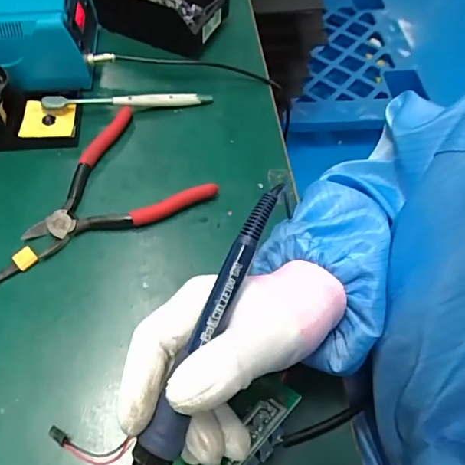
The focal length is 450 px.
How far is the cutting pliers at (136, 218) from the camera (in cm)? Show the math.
Edges: (131, 114), (22, 237)
Physical size across the line of sight ~ 16.3 cm
Apparent size = sqrt((131 - 22)**2 + (237 - 114)**2) = 164 px
Distance = focal length * physical size / apparent size = 450 * 16.3 / 164 = 44.7 cm
